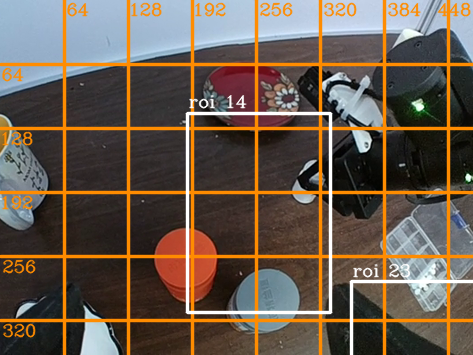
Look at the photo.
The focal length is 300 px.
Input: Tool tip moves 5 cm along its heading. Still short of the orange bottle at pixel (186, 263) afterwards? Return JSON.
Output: {"answer": true}
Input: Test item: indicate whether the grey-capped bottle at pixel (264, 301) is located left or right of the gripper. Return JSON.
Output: {"answer": "right"}
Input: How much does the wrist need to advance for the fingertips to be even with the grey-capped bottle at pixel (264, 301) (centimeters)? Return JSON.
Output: {"answer_cm": 8.0}
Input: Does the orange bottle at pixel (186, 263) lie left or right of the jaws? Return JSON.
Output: {"answer": "left"}
